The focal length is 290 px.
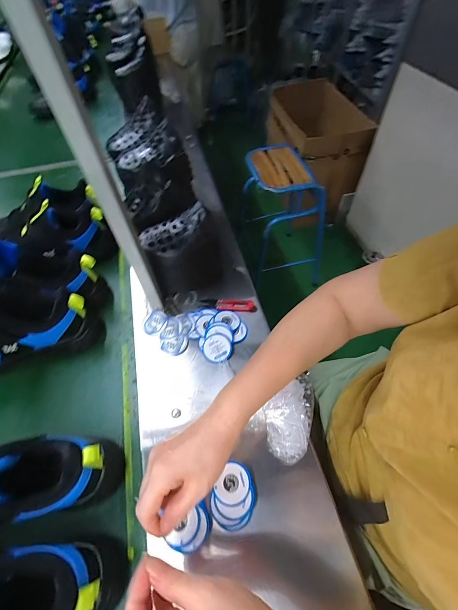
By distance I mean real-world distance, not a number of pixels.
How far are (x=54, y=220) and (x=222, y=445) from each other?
58.3 centimetres

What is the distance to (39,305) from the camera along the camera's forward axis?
1.635ft

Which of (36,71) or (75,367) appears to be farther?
(75,367)

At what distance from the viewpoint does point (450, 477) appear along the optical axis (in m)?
0.23

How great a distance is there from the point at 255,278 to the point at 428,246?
1.30 meters

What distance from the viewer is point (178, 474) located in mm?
266

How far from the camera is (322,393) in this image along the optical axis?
55.1cm

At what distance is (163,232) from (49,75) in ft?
0.90

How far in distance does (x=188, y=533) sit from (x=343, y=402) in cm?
27.9

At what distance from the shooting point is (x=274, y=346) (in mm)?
327

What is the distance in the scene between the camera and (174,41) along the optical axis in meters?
1.95

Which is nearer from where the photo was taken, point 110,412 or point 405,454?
point 405,454

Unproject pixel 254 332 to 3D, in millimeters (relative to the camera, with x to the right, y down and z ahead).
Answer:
(45, 49, 503)

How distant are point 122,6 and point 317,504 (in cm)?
243.1

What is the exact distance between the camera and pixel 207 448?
0.28 metres

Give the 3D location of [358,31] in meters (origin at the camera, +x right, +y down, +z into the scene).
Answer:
(0.712, -1.511, 1.576)

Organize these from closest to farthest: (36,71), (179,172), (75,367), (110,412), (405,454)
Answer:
1. (36,71)
2. (405,454)
3. (110,412)
4. (75,367)
5. (179,172)

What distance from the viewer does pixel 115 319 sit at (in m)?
0.57

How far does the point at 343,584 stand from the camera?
1.222ft

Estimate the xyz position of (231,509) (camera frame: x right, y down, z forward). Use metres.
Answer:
(0.003, 0.252, 0.351)

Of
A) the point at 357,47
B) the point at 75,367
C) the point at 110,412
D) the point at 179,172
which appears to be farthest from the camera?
the point at 357,47

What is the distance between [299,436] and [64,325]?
413 mm

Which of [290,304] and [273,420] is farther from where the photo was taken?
[290,304]
